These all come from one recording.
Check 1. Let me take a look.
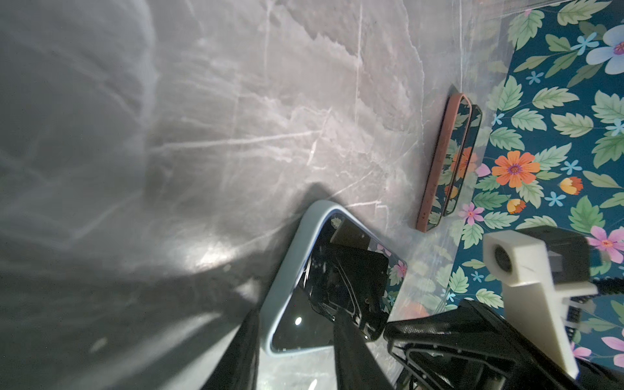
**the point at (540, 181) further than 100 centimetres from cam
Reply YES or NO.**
NO

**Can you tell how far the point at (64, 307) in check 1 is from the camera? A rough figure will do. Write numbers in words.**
five centimetres

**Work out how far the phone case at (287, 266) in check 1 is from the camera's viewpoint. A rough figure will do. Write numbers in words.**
ten centimetres

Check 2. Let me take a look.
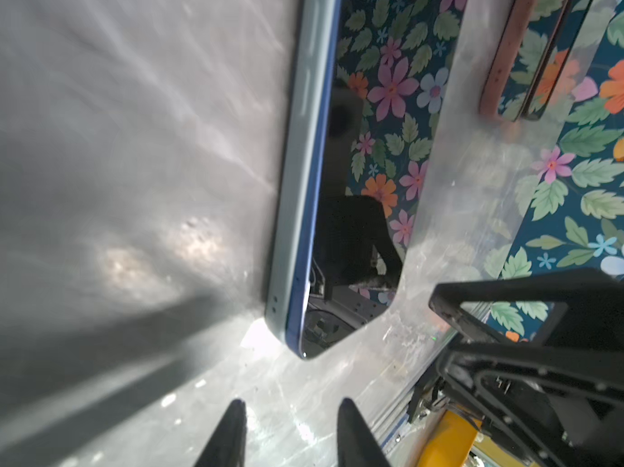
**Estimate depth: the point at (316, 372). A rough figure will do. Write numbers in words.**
seventeen centimetres

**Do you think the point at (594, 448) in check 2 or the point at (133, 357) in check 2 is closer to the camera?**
the point at (133, 357) in check 2

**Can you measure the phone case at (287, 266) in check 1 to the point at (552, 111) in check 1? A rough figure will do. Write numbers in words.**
seventy-six centimetres

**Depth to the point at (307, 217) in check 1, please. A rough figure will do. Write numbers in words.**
eleven centimetres

